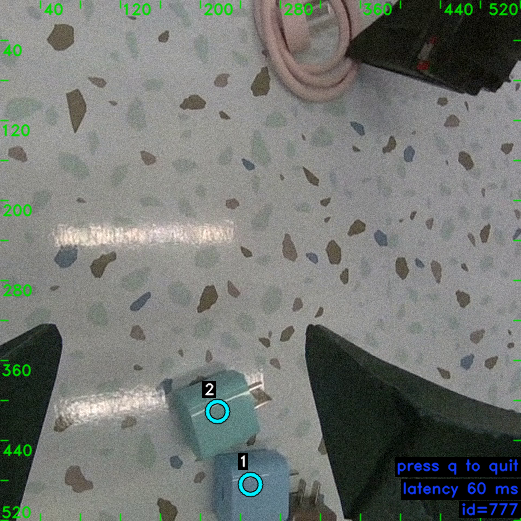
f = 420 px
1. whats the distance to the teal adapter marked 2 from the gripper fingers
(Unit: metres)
0.128 m.
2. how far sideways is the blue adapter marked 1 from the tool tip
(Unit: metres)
0.037 m to the right.
